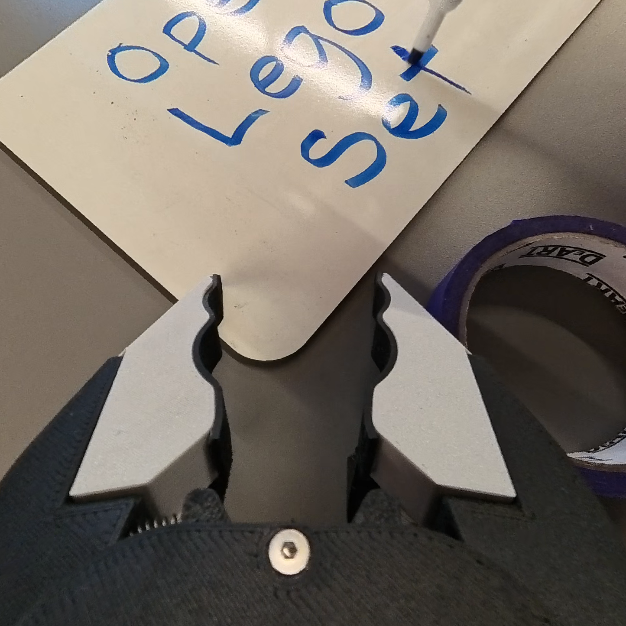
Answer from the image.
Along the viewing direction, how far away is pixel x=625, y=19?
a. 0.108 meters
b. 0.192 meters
b. 0.192 meters
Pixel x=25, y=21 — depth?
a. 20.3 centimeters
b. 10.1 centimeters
a. 20.3 centimeters
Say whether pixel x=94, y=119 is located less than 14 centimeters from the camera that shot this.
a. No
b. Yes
a. No
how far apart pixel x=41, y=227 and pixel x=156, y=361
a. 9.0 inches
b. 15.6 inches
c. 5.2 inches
c. 5.2 inches
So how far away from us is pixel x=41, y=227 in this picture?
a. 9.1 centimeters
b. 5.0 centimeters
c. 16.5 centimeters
c. 16.5 centimeters
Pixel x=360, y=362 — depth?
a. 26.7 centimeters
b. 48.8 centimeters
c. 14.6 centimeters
c. 14.6 centimeters
